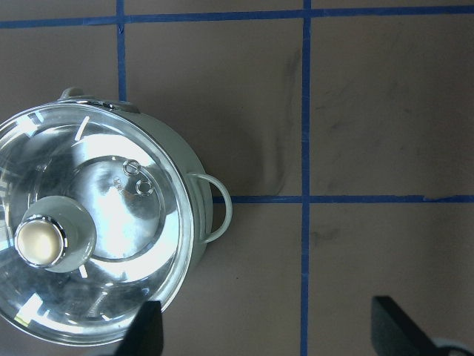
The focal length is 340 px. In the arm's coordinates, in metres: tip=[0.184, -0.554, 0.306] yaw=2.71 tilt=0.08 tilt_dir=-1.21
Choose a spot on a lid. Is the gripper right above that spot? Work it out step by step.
Lid: at (78, 163)
Where the gripper would land: (261, 213)
Gap right in the picture ≈ -0.205 m
Gap up in the picture ≈ 0.070 m
Picture right, in the arm's axes = (cos(yaw), sin(yaw)) = (cos(2.71), sin(2.71)) = (-0.908, 0.418)
Picture up, in the arm's axes = (-sin(yaw), cos(yaw)) = (-0.418, -0.908)
Move = gap right × picture right + gap up × picture up = -0.205 × (-0.908, 0.418) + 0.070 × (-0.418, -0.908) = (0.157, -0.149) m
Target = tip + move = (0.184, -0.554) + (0.157, -0.149) = (0.341, -0.703) m
Length of the move = √(0.157² + (-0.149)²) = 0.216 m
Lined up (within 0.02 m)? 0.216 ≥ 0.02, so no
